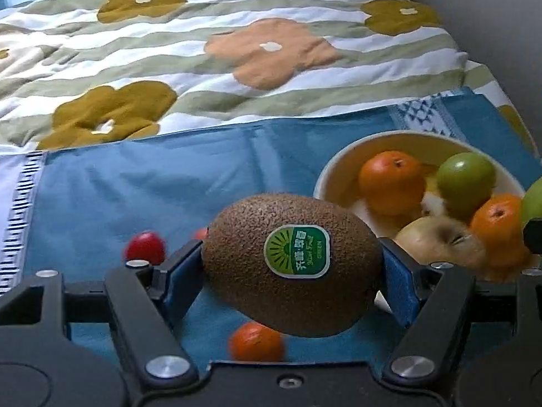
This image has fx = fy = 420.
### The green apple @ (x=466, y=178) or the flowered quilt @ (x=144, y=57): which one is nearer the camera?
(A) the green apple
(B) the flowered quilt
A

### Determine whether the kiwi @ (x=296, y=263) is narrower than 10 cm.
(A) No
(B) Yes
B

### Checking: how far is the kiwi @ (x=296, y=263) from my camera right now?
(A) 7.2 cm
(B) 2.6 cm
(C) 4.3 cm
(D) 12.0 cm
D

